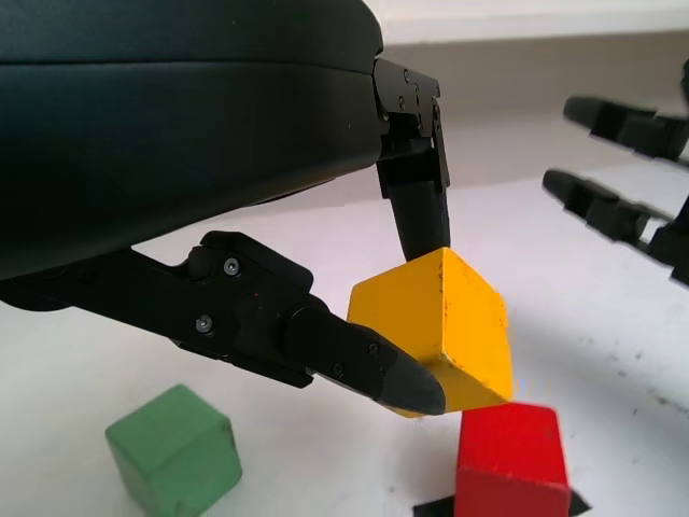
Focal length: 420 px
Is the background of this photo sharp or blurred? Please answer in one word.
Blurred

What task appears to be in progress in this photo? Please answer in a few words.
Stacking coloured blocks

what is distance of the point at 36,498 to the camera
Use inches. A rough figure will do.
9 in

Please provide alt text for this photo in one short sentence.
A black robotic hand grips a yellow block near a red block and a green block on a white surface.

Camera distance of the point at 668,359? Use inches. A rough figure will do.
11 in

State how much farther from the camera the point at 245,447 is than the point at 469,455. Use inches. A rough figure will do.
2 in

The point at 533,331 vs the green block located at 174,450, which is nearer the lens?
the green block located at 174,450

